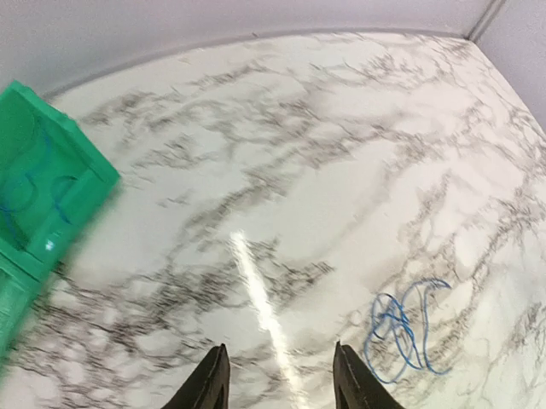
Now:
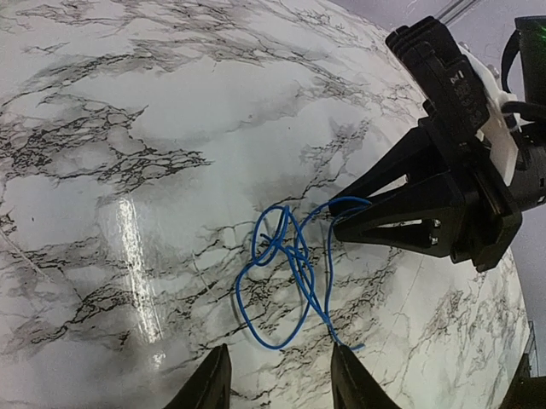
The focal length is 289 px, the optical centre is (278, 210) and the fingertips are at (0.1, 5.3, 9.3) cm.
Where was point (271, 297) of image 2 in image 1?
[386, 350]
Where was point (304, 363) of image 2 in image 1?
[409, 387]
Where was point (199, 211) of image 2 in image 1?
[334, 305]
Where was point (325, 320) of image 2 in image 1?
[423, 357]
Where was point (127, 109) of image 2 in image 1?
[265, 241]
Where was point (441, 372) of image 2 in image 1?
[518, 377]
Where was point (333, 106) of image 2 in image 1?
[417, 172]
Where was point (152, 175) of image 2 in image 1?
[299, 289]
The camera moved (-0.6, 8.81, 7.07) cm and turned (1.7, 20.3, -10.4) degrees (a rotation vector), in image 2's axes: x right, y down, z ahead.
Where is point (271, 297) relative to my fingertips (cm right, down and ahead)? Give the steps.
In image 1: (386, 350)
Lens distortion: too large to triangulate
Estimated depth ~ 16.4 cm
Right of the camera ~ -0.4 cm
Down from the camera ~ 5.1 cm
From the fingertips = (right, down, depth) - fingertips = (-0.4, 5.1, 16.4) - (0.1, 5.3, 9.3) = (-0.5, -0.2, 7.1) cm
Between the fingers? no
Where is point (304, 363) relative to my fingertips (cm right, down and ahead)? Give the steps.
In image 1: (409, 387)
Lens distortion: too large to triangulate
Estimated depth ~ 15.8 cm
Right of the camera ~ 1.6 cm
Down from the camera ~ 9.3 cm
From the fingertips = (right, down, depth) - fingertips = (1.6, 9.3, 15.8) - (0.1, 5.3, 9.3) = (1.5, 4.0, 6.5) cm
Between the fingers? no
